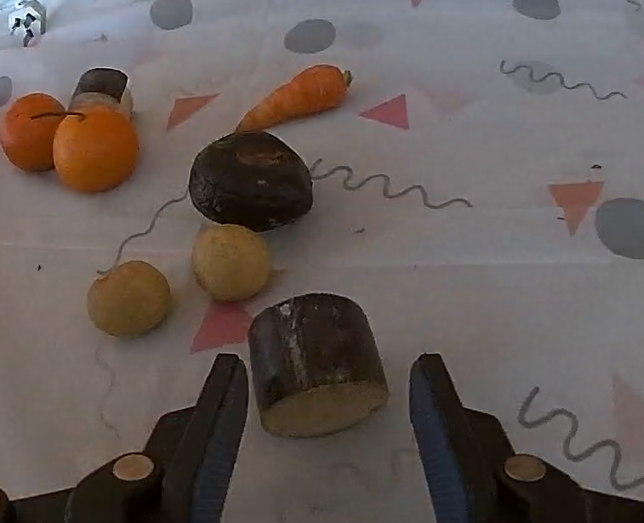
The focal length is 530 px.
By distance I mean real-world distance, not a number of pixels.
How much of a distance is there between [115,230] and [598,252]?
0.189 meters

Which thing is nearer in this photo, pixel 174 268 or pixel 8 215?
pixel 174 268

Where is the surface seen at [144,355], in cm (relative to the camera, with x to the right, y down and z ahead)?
(-6.0, 3.2, 16.8)

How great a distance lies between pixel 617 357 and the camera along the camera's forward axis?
14.5 cm

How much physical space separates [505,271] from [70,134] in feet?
0.607

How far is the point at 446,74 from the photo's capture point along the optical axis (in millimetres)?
246

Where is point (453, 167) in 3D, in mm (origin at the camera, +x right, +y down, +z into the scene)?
(53, -38, 205)

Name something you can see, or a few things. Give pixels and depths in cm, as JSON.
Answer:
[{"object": "small carrot", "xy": [301, 94], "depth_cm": 23.0}, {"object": "dark lumpy fruit", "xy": [252, 179], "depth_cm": 18.0}, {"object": "dark cut stub", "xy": [318, 375], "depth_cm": 12.3}]

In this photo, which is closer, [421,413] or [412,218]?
[421,413]

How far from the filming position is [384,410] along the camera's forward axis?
0.147 meters

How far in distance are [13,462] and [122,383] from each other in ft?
0.162

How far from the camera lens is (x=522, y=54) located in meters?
0.249

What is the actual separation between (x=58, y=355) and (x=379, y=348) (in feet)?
0.371

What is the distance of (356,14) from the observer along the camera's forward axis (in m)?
0.286

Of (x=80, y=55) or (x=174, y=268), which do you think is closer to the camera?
(x=174, y=268)

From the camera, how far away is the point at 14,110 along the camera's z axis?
22.0 cm

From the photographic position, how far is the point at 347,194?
0.204 m

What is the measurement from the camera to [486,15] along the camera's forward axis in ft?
0.894
